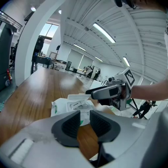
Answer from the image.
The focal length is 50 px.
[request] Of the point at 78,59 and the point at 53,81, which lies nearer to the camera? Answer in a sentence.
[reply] I'd say the point at 53,81.
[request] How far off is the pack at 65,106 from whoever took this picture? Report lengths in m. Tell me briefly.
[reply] Somewhere near 0.16 m.
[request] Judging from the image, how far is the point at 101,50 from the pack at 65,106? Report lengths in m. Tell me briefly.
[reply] Estimated: 4.57 m.
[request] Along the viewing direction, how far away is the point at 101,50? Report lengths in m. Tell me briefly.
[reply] Roughly 3.44 m.
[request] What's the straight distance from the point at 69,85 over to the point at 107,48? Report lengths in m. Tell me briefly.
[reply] Around 3.37 m.
